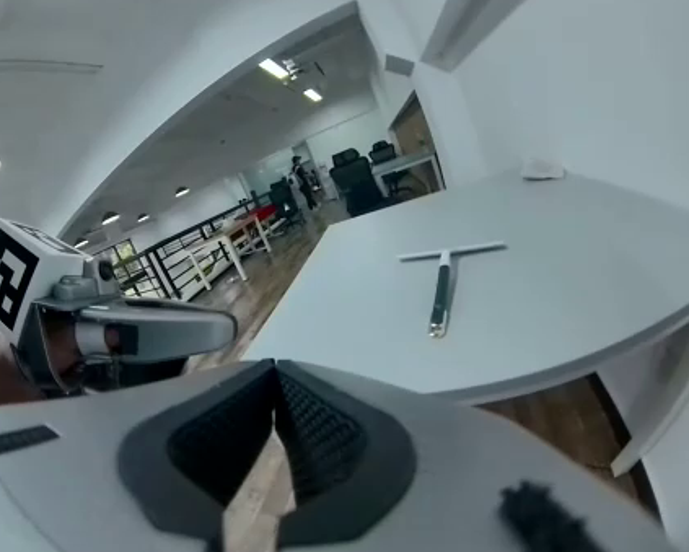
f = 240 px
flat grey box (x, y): no flat grey box visible
